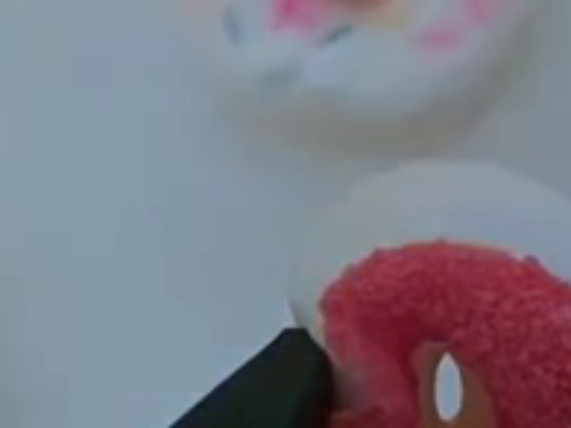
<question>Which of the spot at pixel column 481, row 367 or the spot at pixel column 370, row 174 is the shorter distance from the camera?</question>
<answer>the spot at pixel column 481, row 367</answer>
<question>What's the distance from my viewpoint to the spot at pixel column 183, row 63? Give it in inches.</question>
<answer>5.0 inches</answer>
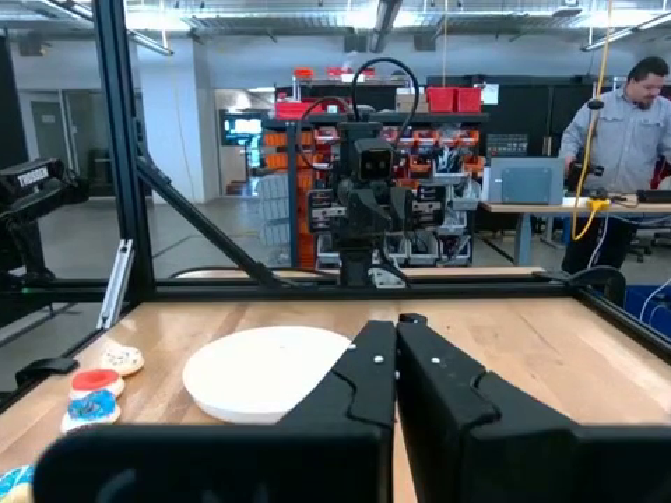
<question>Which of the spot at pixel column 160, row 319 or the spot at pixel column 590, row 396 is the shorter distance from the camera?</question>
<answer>the spot at pixel column 590, row 396</answer>
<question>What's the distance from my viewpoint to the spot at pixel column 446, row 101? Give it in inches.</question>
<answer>92.5 inches</answer>
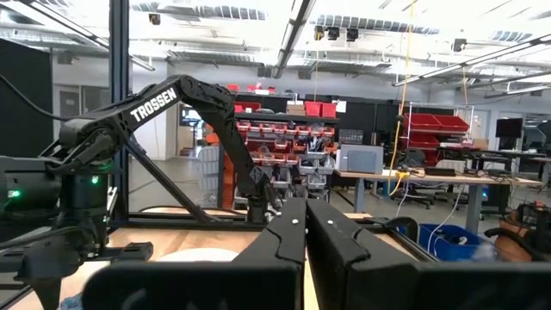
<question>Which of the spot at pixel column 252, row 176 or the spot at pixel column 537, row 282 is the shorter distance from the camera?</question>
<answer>the spot at pixel column 537, row 282</answer>
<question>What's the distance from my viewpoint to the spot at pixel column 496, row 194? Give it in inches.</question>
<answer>138.9 inches</answer>
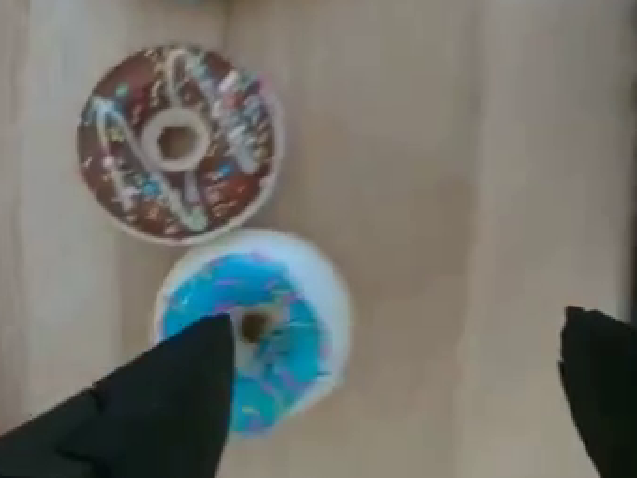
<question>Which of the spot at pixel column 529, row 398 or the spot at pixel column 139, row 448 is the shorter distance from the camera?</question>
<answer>the spot at pixel column 139, row 448</answer>
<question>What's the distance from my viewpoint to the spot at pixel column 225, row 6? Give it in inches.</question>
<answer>6.2 inches</answer>
